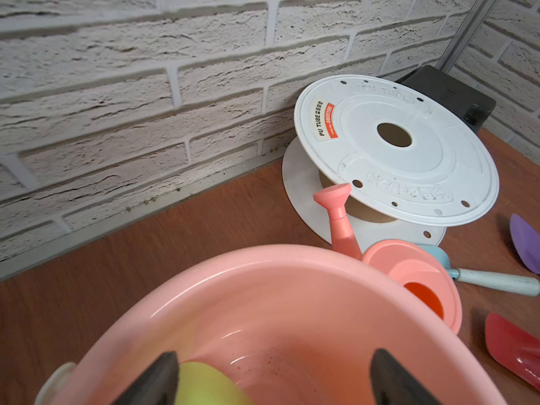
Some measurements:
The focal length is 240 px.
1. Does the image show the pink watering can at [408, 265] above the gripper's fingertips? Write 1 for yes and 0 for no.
1.
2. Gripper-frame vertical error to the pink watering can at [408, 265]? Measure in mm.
Down: 49 mm.
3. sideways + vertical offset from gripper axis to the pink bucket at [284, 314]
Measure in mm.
Right: 7 mm, then down: 49 mm.
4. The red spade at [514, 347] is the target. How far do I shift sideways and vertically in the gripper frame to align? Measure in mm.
Right: 320 mm, then down: 197 mm.
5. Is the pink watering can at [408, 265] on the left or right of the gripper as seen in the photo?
Right.
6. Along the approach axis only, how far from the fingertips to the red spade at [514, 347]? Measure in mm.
155 mm.
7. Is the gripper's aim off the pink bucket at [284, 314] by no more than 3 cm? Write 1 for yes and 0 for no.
0
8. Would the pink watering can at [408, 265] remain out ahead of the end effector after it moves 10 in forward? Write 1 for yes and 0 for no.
0
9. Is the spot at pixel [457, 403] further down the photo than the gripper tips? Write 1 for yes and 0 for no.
1.
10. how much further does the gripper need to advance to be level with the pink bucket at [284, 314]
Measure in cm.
6.7 cm.
